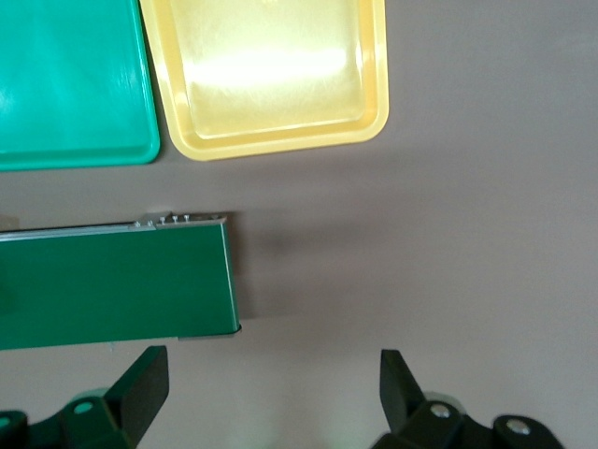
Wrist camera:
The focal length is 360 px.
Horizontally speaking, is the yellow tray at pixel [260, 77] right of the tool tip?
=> nope
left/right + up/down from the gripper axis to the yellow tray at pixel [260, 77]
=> left 1.4 in and up 8.2 in
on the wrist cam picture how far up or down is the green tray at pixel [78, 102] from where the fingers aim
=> up 7.0 in
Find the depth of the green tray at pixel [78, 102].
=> roughly 17.4 in
